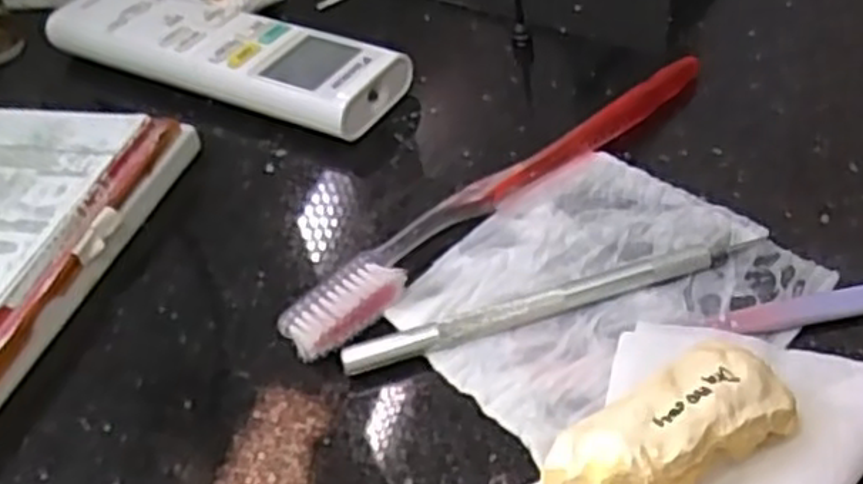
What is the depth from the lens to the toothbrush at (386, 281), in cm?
31.3
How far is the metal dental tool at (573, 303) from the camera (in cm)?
27.1
